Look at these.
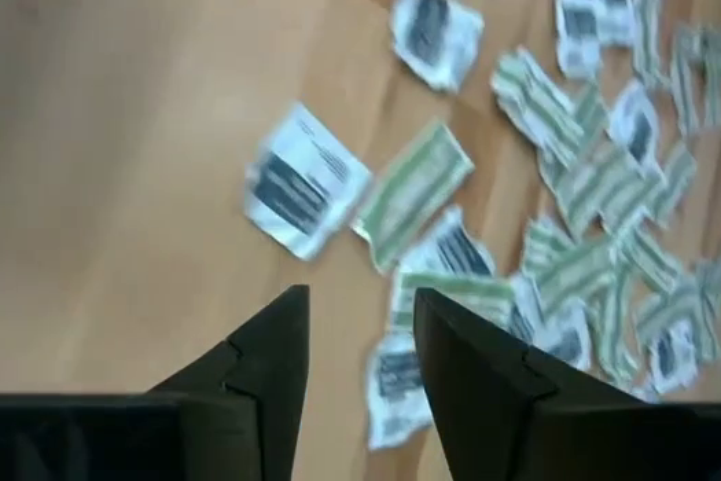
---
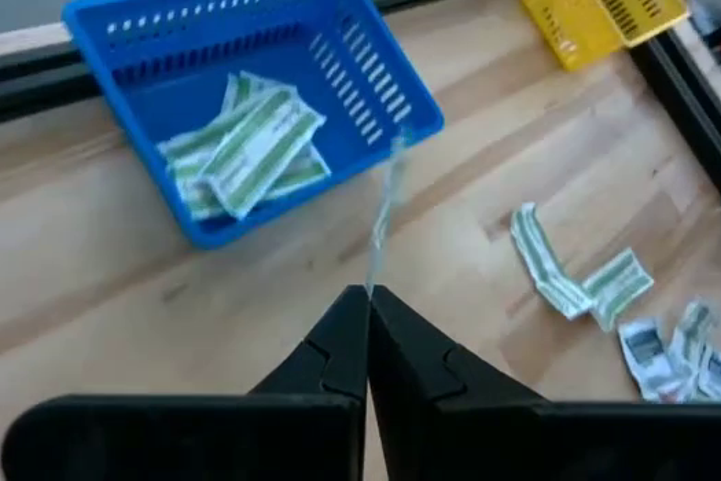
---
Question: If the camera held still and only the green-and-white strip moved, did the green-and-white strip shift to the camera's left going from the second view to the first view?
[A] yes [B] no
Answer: [B]

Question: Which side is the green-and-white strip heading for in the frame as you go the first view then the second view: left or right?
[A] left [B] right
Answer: [A]

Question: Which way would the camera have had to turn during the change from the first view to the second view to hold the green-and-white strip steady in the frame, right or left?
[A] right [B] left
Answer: [B]

